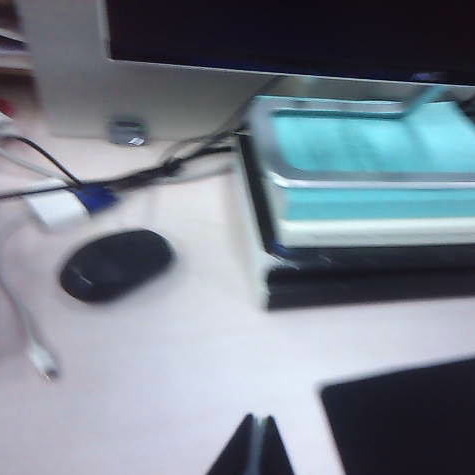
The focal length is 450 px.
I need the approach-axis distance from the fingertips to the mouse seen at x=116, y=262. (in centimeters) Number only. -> 26.8
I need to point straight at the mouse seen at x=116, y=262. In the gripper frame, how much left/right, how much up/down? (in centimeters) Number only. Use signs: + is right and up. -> -15.4, -12.7
